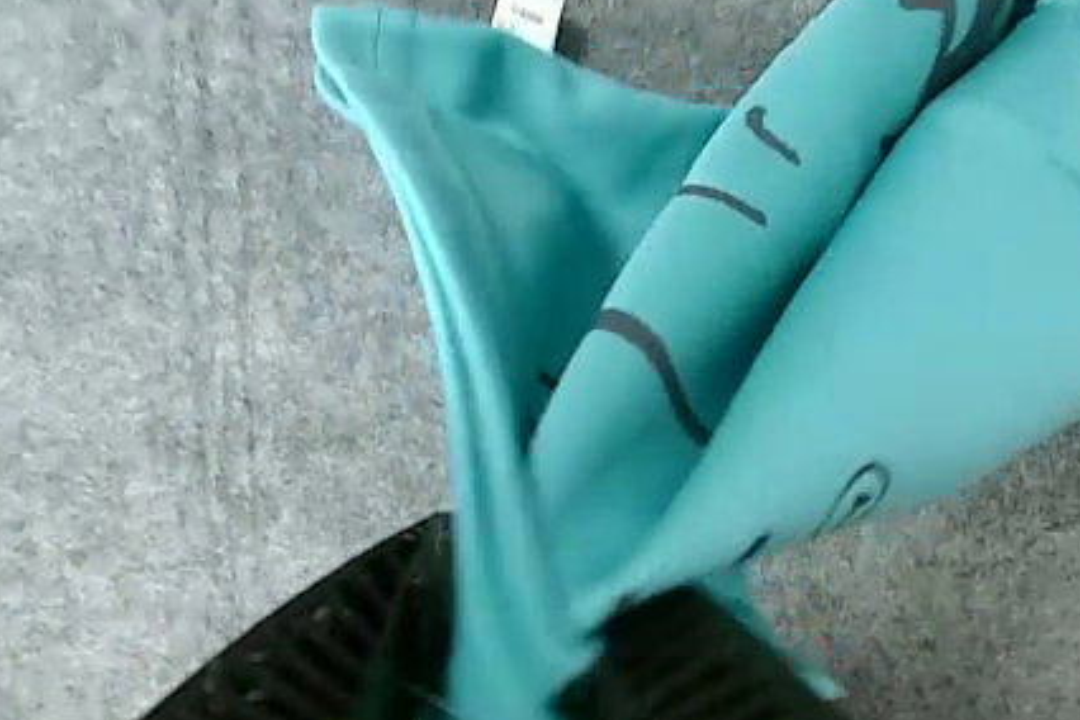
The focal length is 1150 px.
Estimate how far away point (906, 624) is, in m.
0.259
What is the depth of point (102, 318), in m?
0.269
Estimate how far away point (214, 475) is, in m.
0.272
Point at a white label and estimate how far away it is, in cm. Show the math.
Pixel: (531, 6)
Edge pixels: (498, 1), (559, 21)
Apparent size = √((559 - 498)² + (21 - 1)²) = 64 px
True size ≈ 1.4 cm
Distance from the camera = focal length × true size / apparent size = 1150 × 1.4 / 64 = 25.2 cm
